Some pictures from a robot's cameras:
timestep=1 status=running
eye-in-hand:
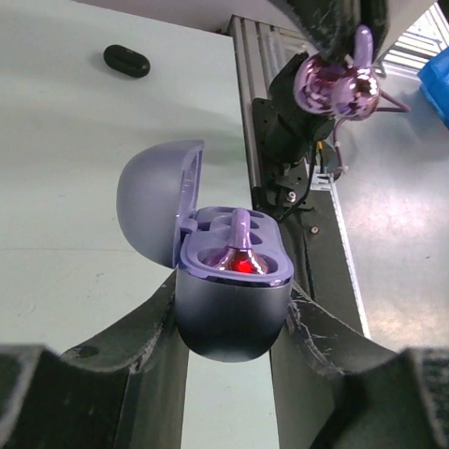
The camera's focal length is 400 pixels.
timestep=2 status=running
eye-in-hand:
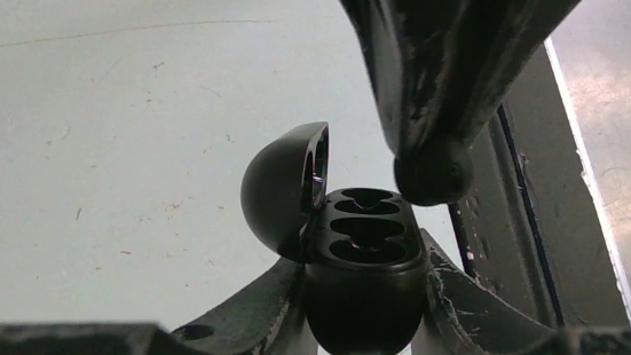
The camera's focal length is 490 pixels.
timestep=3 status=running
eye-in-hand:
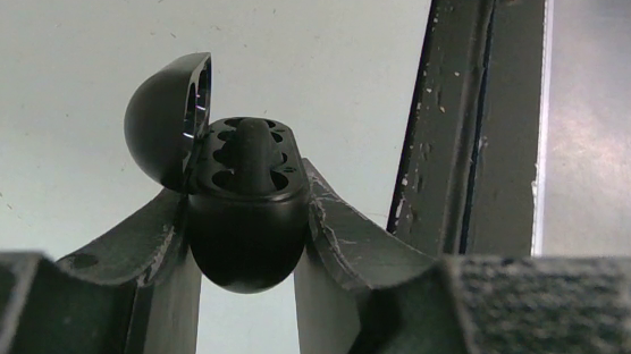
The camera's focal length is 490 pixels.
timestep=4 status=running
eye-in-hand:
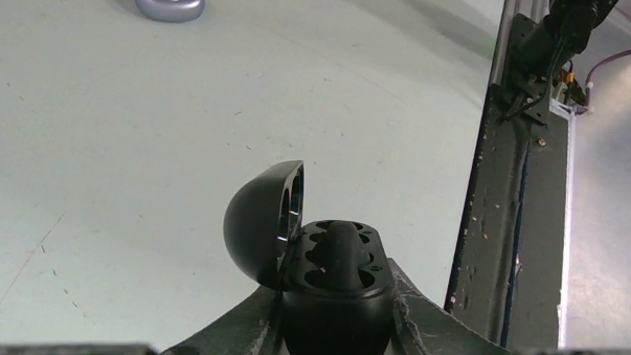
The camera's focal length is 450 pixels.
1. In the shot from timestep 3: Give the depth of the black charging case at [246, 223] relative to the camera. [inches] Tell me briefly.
About 3.5 inches.
